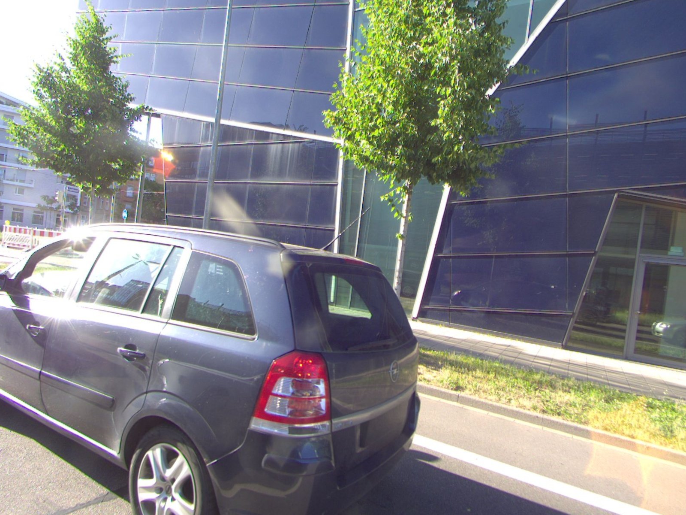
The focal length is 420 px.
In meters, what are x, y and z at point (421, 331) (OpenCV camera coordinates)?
(0.52, 0.47, 2.82)

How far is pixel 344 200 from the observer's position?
13.1 m

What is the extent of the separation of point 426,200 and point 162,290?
10067 millimetres

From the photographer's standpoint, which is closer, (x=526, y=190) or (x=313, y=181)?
(x=526, y=190)

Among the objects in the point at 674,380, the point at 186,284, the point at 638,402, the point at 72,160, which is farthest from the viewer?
the point at 72,160

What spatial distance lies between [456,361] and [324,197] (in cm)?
745

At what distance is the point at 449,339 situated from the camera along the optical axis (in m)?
9.60

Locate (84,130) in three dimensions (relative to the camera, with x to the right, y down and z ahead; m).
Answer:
(-6.57, -3.11, 10.62)

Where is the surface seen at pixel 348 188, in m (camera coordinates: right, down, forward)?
(0.16, -2.03, 13.06)

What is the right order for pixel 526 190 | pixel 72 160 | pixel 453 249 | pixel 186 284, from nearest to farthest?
pixel 186 284
pixel 526 190
pixel 453 249
pixel 72 160

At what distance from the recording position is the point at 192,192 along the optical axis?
1646cm

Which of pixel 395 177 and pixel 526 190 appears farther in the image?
pixel 526 190

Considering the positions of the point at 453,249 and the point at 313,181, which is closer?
the point at 453,249

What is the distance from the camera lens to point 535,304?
1028 cm

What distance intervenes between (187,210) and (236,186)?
2.64m

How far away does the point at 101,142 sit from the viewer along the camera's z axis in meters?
11.3

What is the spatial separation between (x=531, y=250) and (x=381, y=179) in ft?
16.5

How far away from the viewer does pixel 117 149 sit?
11.5 metres

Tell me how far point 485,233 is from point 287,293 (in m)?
9.82

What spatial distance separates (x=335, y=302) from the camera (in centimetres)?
203

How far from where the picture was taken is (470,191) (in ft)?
23.0

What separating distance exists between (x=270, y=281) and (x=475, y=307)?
9.70 metres

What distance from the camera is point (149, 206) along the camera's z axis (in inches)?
2845
